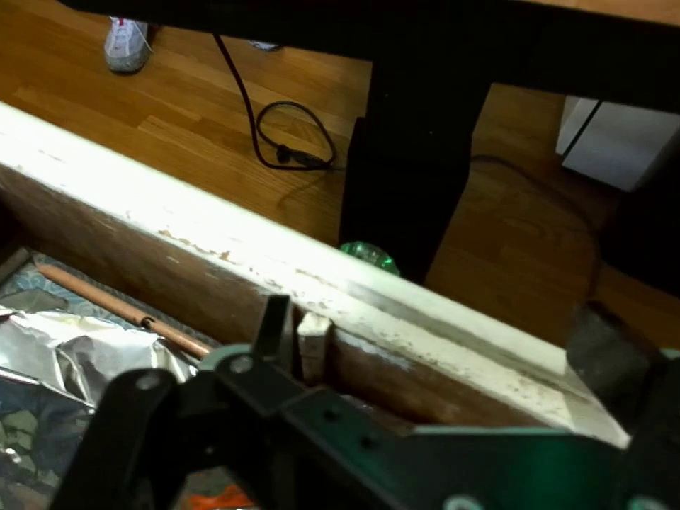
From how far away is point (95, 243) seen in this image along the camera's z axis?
0.244 metres

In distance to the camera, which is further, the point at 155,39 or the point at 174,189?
the point at 155,39

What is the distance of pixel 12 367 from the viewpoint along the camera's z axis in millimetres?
228

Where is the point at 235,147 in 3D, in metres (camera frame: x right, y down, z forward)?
(-0.256, -0.263, 1.269)

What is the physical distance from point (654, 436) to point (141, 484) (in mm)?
83

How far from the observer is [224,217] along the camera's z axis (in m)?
0.200

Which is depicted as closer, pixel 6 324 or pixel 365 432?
pixel 365 432

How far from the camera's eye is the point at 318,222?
1169mm

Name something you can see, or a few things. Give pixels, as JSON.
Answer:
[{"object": "translucent green knob", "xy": [370, 256]}]

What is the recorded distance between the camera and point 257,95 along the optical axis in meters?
1.363

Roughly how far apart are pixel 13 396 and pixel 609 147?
4.006ft

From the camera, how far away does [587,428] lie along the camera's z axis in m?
0.172

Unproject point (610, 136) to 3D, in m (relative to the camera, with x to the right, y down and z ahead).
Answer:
(0.581, -0.256, 1.132)

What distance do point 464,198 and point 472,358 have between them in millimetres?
1068

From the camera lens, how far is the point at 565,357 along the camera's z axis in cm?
16.7

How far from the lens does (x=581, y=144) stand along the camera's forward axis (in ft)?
3.875

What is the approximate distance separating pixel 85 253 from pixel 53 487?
11.0cm

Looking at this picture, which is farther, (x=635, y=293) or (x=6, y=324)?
(x=635, y=293)
